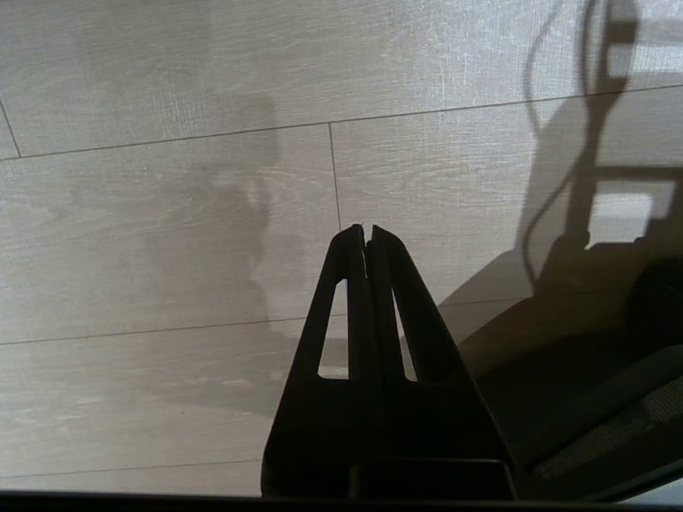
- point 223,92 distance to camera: 15.7 in
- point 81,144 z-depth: 16.3 in
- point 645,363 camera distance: 12.5 in
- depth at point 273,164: 16.7 in
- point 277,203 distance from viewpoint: 17.3 in
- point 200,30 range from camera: 14.9 in
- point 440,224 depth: 17.8 in
